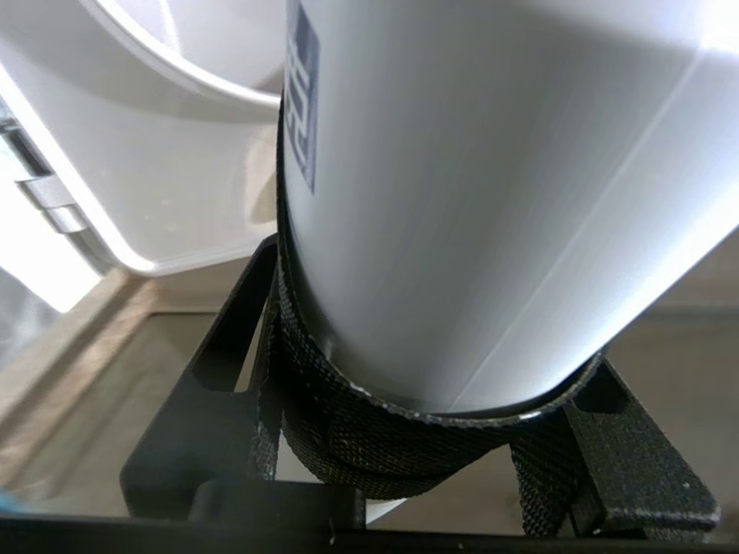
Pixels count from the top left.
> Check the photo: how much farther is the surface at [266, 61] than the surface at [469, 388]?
~0.206 metres.
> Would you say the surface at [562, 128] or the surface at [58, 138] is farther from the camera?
The surface at [58, 138].
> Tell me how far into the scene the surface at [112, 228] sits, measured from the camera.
~0.335 metres.
